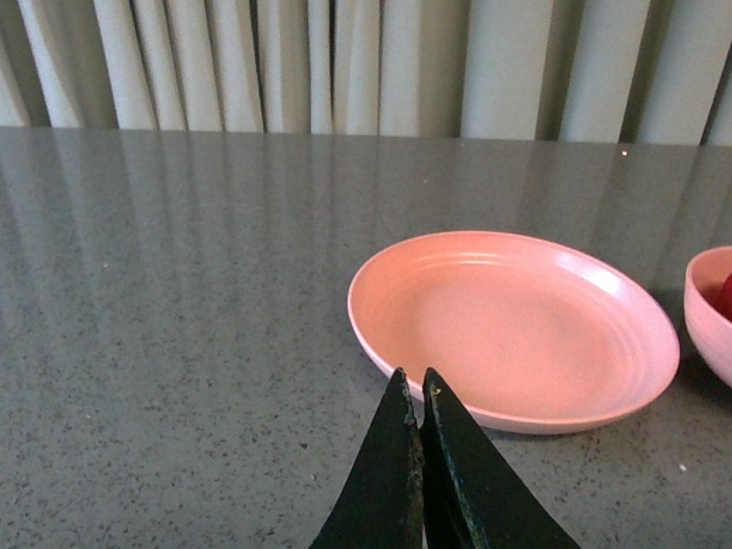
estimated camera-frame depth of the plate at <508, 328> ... 0.37 metres.
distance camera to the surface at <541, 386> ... 0.33 metres.
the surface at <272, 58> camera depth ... 0.67 metres.
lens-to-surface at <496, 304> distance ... 0.40 metres.
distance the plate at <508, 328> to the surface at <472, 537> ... 0.32 metres.
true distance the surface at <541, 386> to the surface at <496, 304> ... 0.08 metres.
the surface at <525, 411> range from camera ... 0.31 metres.
